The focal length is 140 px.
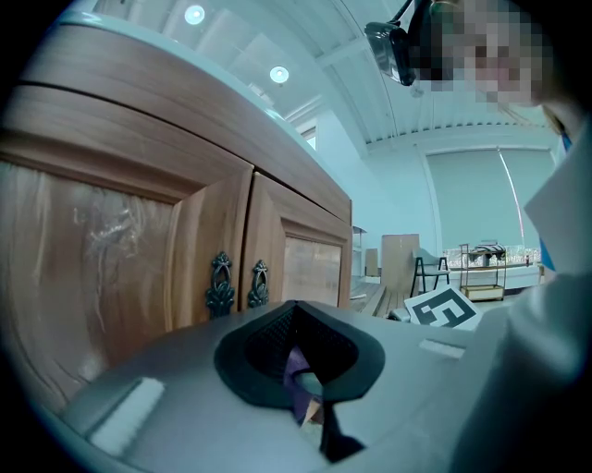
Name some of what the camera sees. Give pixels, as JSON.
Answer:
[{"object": "sink cabinet", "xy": [110, 241]}]

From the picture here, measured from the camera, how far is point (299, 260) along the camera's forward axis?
0.581ft

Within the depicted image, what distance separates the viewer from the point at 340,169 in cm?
303.0

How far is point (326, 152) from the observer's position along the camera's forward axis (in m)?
3.353

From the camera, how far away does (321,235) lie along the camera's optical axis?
21.6 cm

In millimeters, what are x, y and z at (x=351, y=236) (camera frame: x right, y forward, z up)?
(135, 328, -10)

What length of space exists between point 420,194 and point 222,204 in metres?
3.050

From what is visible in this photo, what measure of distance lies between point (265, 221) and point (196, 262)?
0.226 feet

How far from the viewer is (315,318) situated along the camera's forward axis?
0.252ft

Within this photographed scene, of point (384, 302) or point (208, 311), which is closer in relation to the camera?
point (208, 311)

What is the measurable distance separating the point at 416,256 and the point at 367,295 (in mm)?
1267

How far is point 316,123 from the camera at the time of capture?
3.711 meters

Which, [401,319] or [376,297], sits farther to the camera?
[376,297]

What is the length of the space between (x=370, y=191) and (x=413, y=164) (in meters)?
1.028

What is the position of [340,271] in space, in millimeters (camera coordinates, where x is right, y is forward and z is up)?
(95, 281, -83)

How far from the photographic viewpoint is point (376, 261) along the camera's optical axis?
2.233 m

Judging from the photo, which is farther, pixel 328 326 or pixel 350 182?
pixel 350 182

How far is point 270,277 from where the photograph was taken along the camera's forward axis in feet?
0.427
